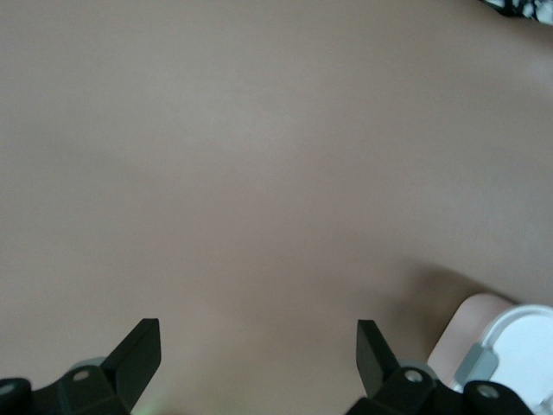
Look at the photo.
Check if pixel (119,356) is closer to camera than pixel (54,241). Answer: Yes.
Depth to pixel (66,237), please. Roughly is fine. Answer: 66 cm.
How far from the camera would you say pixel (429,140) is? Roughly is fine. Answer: 58 cm.
